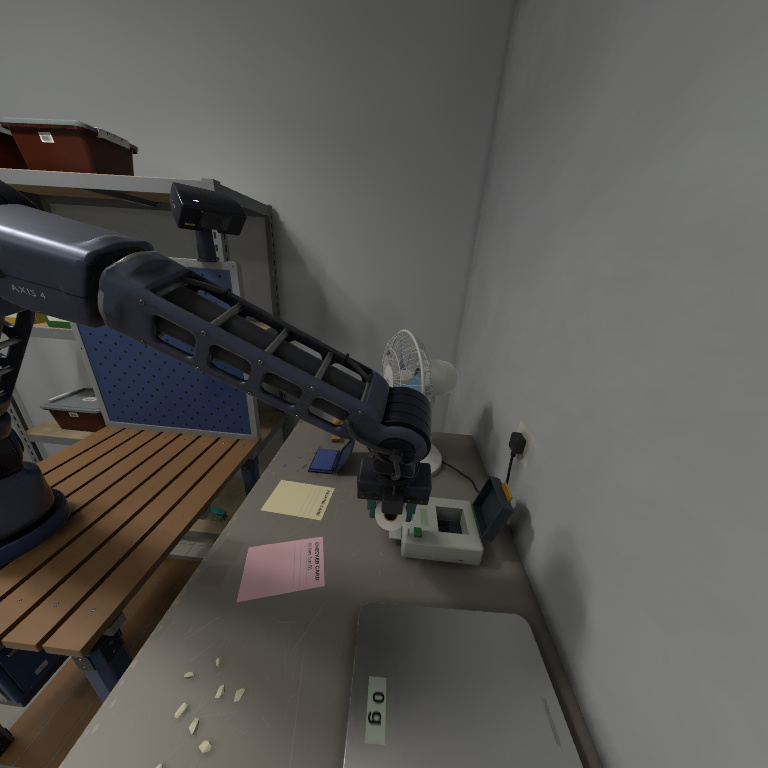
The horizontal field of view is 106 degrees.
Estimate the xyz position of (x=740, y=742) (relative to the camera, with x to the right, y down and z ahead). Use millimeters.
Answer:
(282, 283, 226)

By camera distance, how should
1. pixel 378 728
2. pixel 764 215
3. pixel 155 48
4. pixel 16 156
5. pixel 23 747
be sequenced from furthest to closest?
pixel 155 48, pixel 16 156, pixel 23 747, pixel 378 728, pixel 764 215

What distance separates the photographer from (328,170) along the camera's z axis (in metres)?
1.204

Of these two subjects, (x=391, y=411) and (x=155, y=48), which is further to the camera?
(x=155, y=48)

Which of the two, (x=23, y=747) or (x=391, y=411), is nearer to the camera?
(x=391, y=411)

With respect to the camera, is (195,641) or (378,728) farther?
(195,641)

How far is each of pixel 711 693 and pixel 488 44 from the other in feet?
5.522

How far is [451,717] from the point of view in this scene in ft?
1.192

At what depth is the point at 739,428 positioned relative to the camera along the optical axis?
0.244m

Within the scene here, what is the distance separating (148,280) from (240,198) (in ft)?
3.263

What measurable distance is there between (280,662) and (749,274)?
0.710 m

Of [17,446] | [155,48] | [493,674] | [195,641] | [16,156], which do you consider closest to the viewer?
[493,674]

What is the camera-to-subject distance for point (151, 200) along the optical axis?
4.137 feet

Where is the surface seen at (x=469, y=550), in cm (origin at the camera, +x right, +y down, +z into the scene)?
(16.7, 32.6, 55.8)

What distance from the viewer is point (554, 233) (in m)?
0.583

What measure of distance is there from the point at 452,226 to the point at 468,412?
0.811m

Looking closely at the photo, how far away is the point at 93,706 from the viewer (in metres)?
0.857

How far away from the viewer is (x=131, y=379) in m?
0.950

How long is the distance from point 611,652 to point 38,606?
2.988 feet

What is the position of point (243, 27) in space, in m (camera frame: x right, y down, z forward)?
(-0.520, -1.318, 1.056)

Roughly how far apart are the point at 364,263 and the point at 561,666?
54.55 inches

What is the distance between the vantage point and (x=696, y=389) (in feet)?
0.925

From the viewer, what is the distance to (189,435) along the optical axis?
1.009 meters
